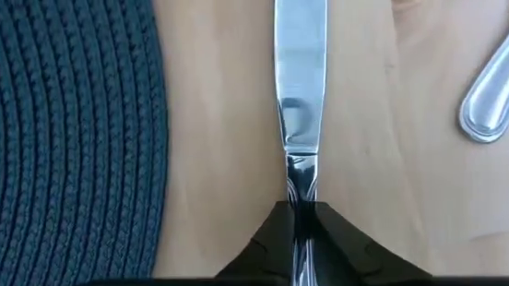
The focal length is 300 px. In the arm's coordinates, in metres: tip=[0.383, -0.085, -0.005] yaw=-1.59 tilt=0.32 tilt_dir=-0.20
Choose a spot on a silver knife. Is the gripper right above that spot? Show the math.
Silver knife: at (300, 8)
Spot straight below the gripper: (300, 212)
Error right in the image ≈ -0.001 m
Error up in the image ≈ 0.073 m
Image right, in the arm's axes = (cos(yaw), sin(yaw)) = (cos(-1.59), sin(-1.59)) = (-0.019, -1.000)
Image up, in the arm's axes = (-sin(yaw), cos(yaw)) = (1.000, -0.019)
Move = error right × image right + error up × image up = -0.001 × (-0.019, -1.000) + 0.073 × (1.000, -0.019) = (0.073, 0.000) m
Target = tip + move = (0.383, -0.085) + (0.073, 0.000) = (0.456, -0.085) m
Length of the move = √(0.073² + 0.000²) = 0.073 m
Lined up (within 0.02 m)? 0.073 ≥ 0.02, so no
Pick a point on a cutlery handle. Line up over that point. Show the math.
Cutlery handle: at (490, 101)
Spot straight below the gripper: (300, 212)
Error right in the image ≈ 0.072 m
Error up in the image ≈ 0.042 m
Image right, in the arm's axes = (cos(yaw), sin(yaw)) = (cos(-1.59), sin(-1.59)) = (-0.019, -1.000)
Image up, in the arm's axes = (-sin(yaw), cos(yaw)) = (1.000, -0.019)
Move = error right × image right + error up × image up = 0.072 × (-0.019, -1.000) + 0.042 × (1.000, -0.019) = (0.041, -0.073) m
Target = tip + move = (0.383, -0.085) + (0.041, -0.073) = (0.424, -0.158) m
Length of the move = √(0.041² + (-0.073)²) = 0.084 m
Lined up already (within 0.02 m)? 0.084 ≥ 0.02, so no
